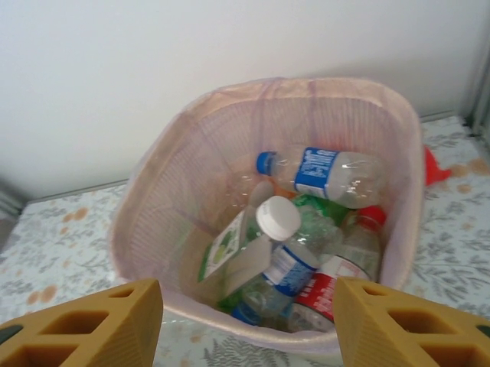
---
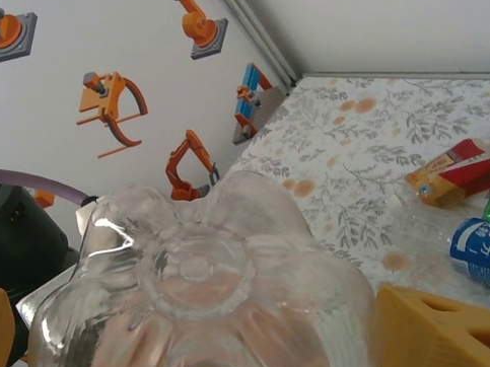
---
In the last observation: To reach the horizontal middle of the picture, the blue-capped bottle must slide left.
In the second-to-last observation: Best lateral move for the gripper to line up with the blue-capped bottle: right.
